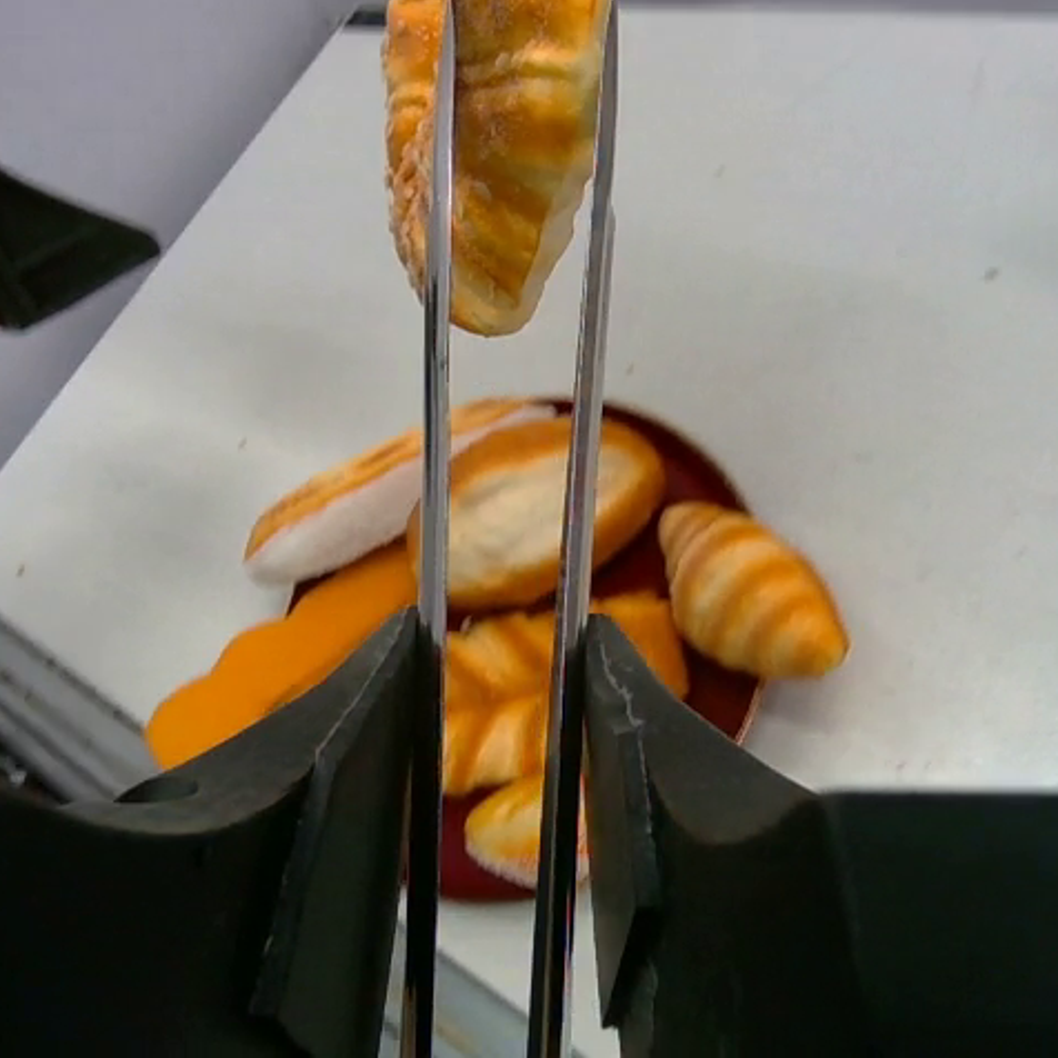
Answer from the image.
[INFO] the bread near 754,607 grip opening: 63 mm
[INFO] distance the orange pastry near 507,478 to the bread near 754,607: 142 mm
